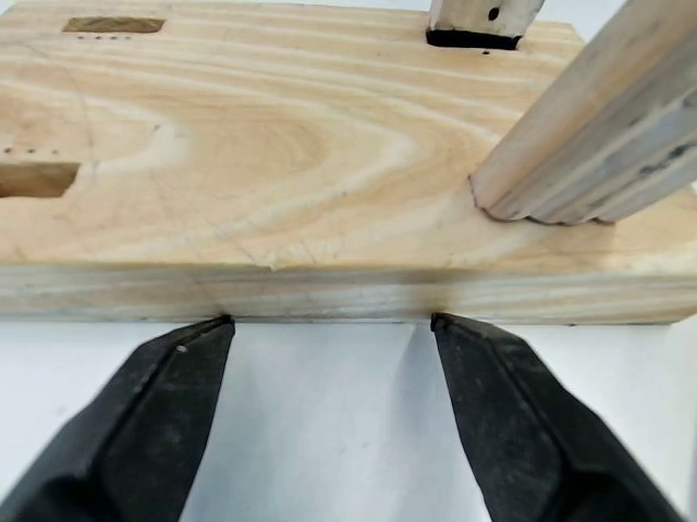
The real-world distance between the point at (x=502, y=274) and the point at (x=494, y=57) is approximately 11 cm.
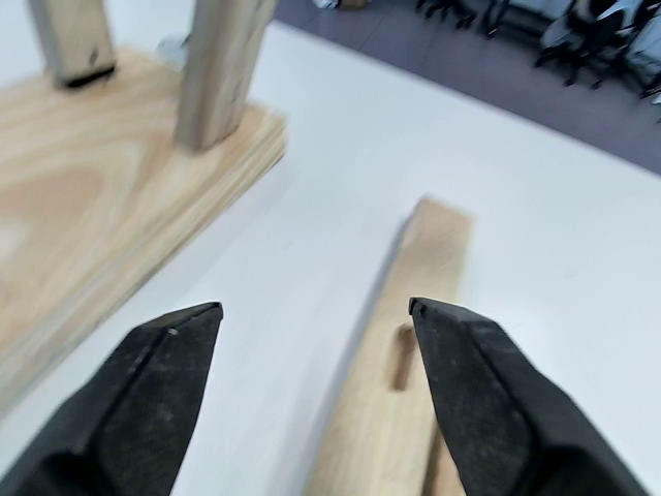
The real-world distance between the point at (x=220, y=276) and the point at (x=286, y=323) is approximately 5 cm.
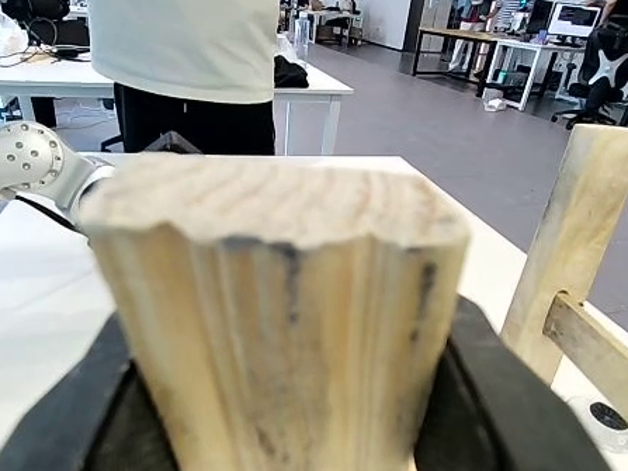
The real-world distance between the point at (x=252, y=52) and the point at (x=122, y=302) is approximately 89 cm.
